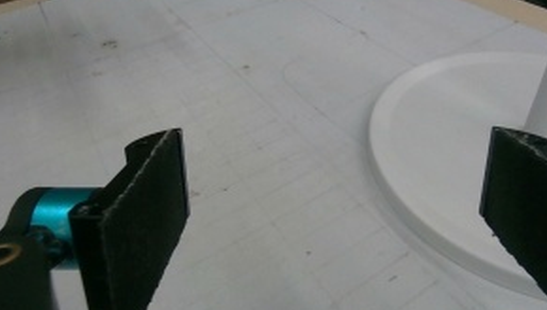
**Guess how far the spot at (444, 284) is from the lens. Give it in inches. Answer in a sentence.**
The z-distance from the camera to the spot at (444, 284) is 7.8 inches.

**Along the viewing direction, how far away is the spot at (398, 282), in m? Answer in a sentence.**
The camera sees the spot at (398, 282) at a depth of 0.200 meters.

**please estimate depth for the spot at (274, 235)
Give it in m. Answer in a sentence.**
The depth of the spot at (274, 235) is 0.228 meters.

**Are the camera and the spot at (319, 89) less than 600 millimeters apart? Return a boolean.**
True

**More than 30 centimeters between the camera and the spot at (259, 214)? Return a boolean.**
False

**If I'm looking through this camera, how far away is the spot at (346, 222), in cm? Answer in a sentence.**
The spot at (346, 222) appears at a camera distance of 23.0 centimeters.

